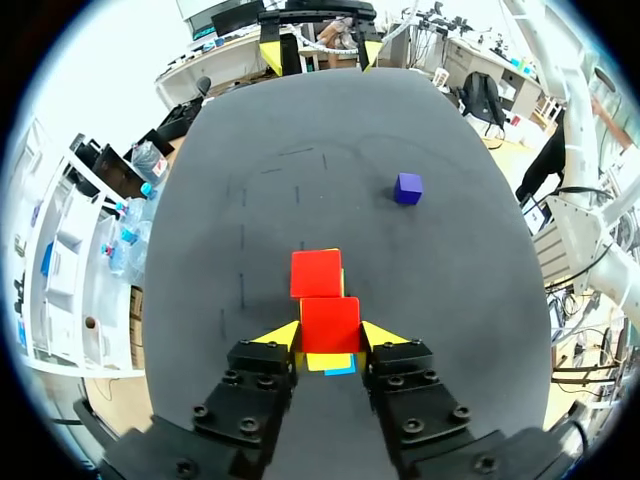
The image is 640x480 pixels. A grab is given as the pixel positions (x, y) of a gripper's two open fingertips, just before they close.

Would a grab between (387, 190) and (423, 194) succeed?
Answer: Yes

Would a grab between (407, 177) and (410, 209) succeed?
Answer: Yes

